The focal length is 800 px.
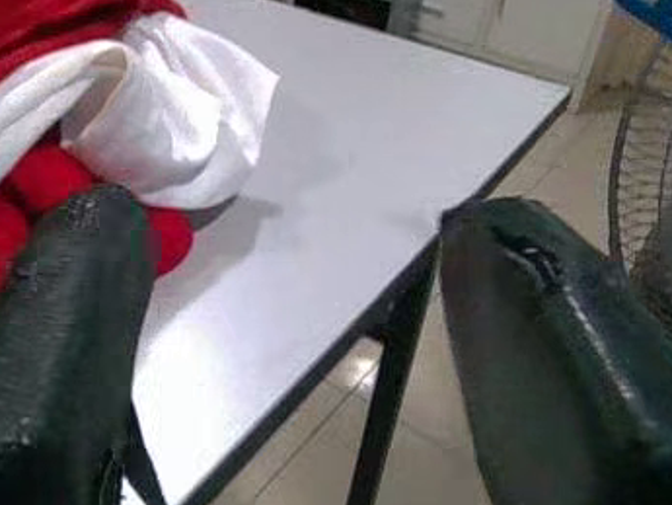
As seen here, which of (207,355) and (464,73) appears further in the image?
(464,73)

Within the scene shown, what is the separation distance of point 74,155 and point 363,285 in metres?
0.129

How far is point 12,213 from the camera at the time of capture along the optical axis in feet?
0.908

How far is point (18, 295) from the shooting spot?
0.069 meters

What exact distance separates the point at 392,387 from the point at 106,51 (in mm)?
519

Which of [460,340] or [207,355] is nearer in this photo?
[460,340]

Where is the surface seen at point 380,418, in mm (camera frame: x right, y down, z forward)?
(38, 153, 763)

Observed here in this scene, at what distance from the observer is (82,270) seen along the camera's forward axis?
73 mm

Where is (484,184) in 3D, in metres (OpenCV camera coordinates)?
(0.078, -0.037, 0.435)

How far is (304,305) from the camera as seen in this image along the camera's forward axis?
31.4cm

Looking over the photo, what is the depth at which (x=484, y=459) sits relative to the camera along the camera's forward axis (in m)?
0.087

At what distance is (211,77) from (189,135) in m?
0.053

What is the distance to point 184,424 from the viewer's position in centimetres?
25.1

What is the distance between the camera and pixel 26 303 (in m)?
0.068

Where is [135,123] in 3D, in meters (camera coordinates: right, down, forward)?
(-0.075, -0.047, 0.282)

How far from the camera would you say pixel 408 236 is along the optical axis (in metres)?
0.374

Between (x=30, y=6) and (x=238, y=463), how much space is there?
0.188 m

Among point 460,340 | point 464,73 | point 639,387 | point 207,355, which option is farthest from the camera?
point 464,73

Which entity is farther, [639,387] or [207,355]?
[207,355]

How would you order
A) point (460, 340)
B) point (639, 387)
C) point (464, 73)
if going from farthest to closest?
point (464, 73) → point (460, 340) → point (639, 387)

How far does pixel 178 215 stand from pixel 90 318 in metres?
0.253

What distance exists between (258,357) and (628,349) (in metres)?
0.222

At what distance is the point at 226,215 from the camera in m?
0.362
